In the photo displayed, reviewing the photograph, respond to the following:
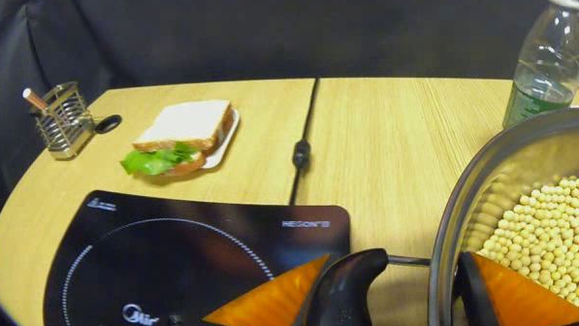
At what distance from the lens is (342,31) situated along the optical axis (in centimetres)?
44.0

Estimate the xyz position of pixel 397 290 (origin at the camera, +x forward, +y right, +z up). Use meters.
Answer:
(0.205, 0.072, -0.112)

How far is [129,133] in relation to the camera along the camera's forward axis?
0.434m

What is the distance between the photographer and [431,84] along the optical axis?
43.1cm

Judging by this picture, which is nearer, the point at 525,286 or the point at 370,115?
the point at 525,286

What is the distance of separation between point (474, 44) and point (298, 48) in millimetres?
297

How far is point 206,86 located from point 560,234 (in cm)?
55.4

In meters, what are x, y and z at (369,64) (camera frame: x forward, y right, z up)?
(0.477, 0.128, 0.187)

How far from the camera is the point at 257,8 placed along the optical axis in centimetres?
43.4

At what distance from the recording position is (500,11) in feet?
1.095

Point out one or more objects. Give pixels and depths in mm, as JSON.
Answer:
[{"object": "induction cooktop", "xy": [160, 247], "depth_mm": 221}, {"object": "wooden table", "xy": [373, 141], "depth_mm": 349}]

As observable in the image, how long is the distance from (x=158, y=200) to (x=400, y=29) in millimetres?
424

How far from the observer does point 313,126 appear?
392 millimetres

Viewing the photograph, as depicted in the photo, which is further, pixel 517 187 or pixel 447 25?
pixel 447 25

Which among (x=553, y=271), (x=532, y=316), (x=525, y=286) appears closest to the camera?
(x=532, y=316)

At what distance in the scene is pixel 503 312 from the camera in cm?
7.3

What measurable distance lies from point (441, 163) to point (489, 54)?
28.2 centimetres

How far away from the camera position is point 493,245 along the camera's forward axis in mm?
145
